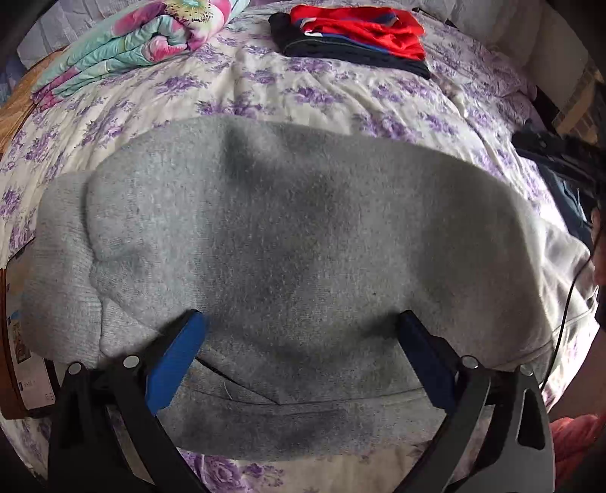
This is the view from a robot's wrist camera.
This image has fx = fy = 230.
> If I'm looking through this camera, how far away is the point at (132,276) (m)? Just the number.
0.081
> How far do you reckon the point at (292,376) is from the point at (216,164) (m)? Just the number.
0.105
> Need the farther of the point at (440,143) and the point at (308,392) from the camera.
point at (440,143)
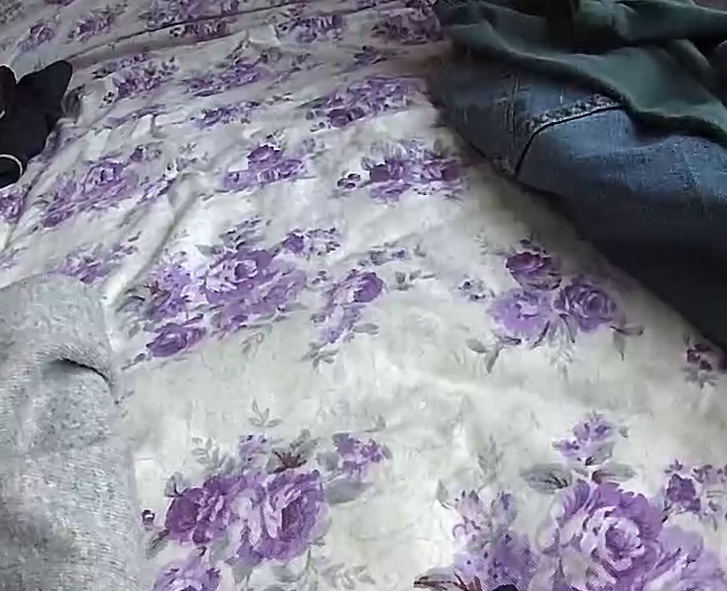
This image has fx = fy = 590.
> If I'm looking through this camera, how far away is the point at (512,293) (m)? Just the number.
0.177
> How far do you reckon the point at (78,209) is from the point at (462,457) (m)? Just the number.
0.248
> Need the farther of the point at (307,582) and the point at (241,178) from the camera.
point at (241,178)
